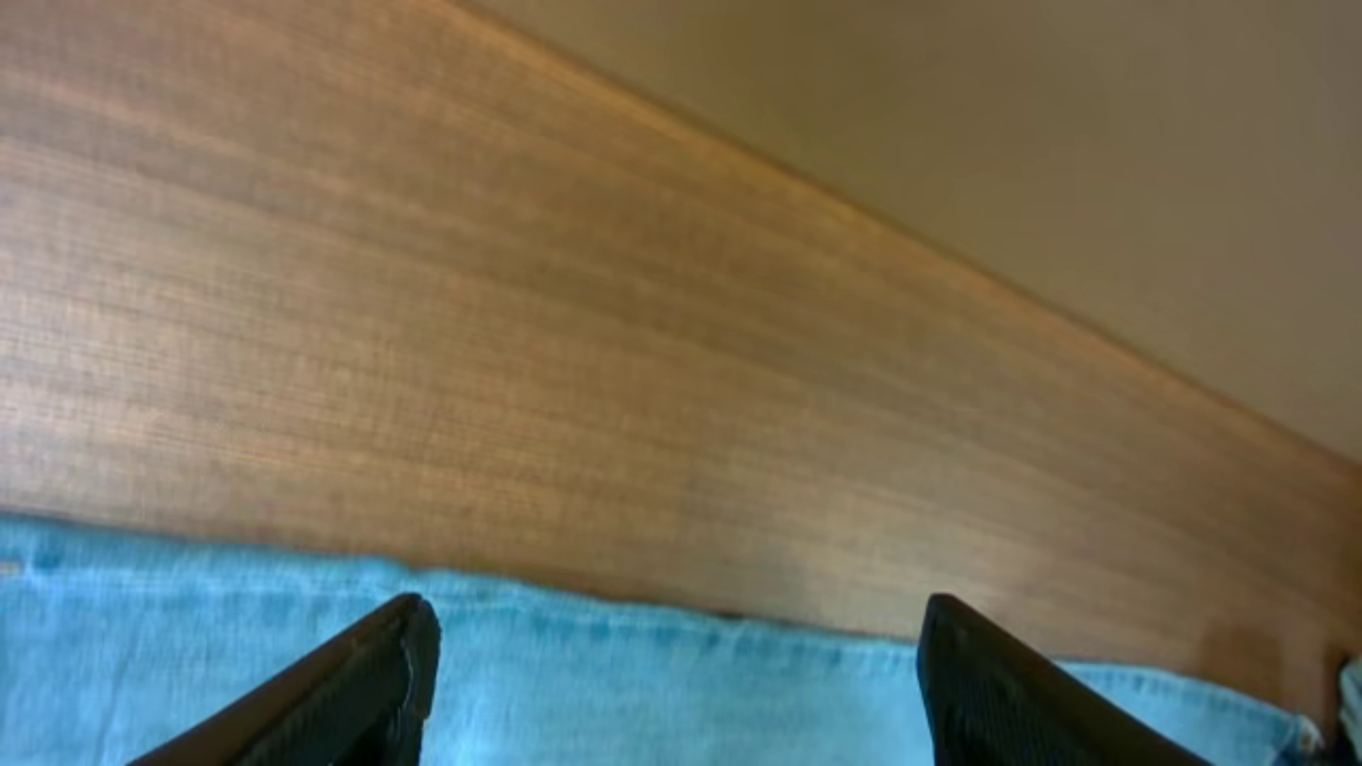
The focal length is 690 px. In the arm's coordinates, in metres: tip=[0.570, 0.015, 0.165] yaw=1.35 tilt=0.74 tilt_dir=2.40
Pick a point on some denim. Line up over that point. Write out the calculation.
Denim: pixel (154, 624)
Going straight down, the gripper lands at: (478, 547)
Error right in the picture: about -0.094 m
Error up in the picture: about -0.022 m
Picture right, in the arm's axes = (cos(yaw), sin(yaw)) = (cos(1.35), sin(1.35)) = (0.219, 0.976)
Picture up, in the arm's axes = (-sin(yaw), cos(yaw)) = (-0.976, 0.219)
Move = error right * picture right + error up * picture up = -0.094 * (0.219, 0.976) + (-0.022) * (-0.976, 0.219) = (0.001, -0.097) m
Goal = tip + move = (0.570, 0.015) + (0.001, -0.097) = (0.571, -0.082) m
Length of the move = sqrt(0.001^2 + (-0.097)^2) = 0.097 m
Already lined up (within 0.02 m)? 0.097 >= 0.02, so no
